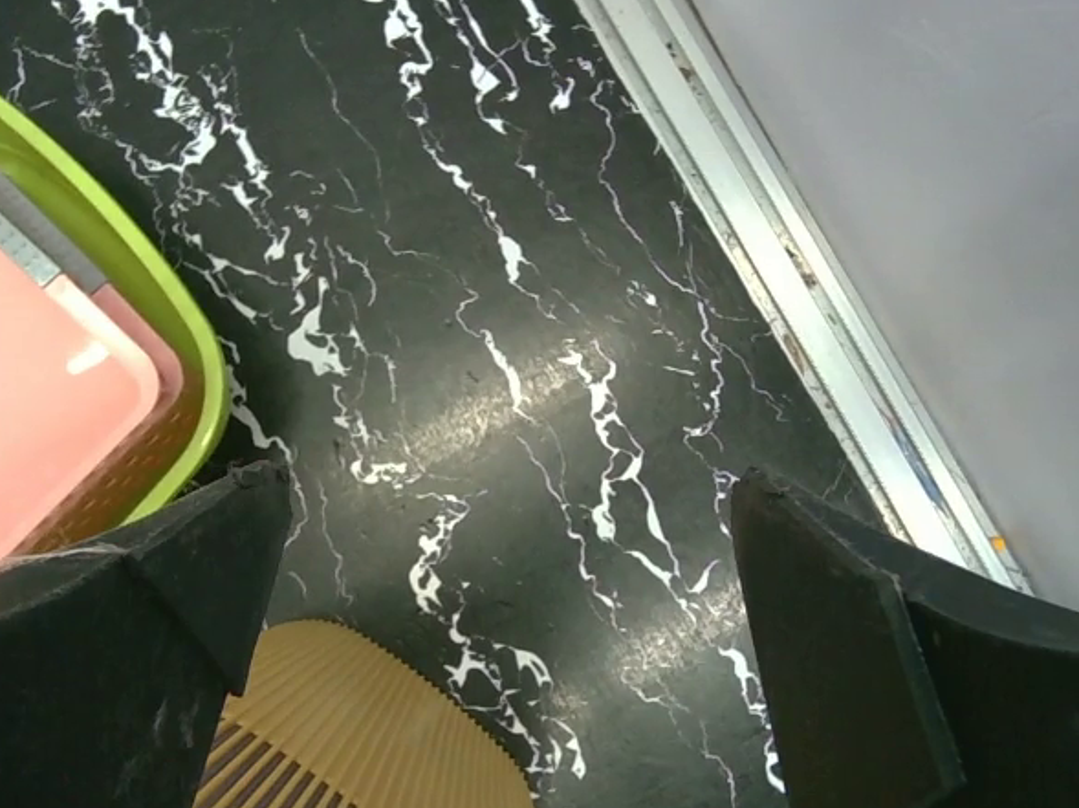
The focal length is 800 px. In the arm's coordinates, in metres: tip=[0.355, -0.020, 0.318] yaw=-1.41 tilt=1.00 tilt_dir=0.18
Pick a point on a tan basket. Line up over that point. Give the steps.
Tan basket: pixel (369, 730)
Going straight down, the gripper lands at: (536, 488)
Error right in the picture ~ -0.072 m
Error up in the picture ~ -0.104 m
Picture right, in the arm's axes = (cos(yaw), sin(yaw)) = (cos(-1.41), sin(-1.41)) = (0.160, -0.987)
Picture up, in the arm's axes = (-sin(yaw), cos(yaw)) = (0.987, 0.160)
Move = error right * picture right + error up * picture up = -0.072 * (0.160, -0.987) + (-0.104) * (0.987, 0.160) = (-0.114, 0.054) m
Goal = tip + move = (0.355, -0.020) + (-0.114, 0.054) = (0.241, 0.034) m
Distance to move = sqrt((-0.114)**2 + 0.054**2) = 0.126 m
Lined up to begin with (within 0.02 m)? 0.126 >= 0.02, so no
